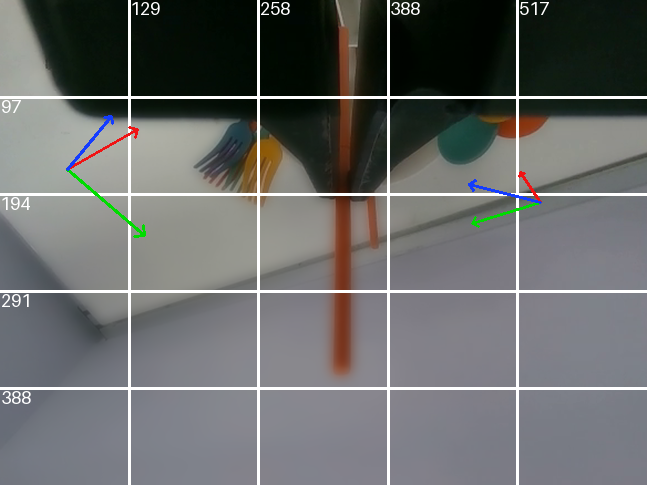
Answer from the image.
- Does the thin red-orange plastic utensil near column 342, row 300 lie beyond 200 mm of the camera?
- no
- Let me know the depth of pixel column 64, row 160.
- 497 mm
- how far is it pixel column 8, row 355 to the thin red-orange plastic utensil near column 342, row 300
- 629 mm
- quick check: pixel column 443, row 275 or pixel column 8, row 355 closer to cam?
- pixel column 443, row 275
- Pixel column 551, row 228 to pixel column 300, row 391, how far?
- 270 mm
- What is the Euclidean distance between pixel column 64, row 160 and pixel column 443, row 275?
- 441 mm
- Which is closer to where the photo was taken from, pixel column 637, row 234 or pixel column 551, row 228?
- pixel column 637, row 234
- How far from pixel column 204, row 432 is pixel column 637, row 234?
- 397 mm
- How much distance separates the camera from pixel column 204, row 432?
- 381 mm
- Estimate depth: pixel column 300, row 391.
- 369 mm
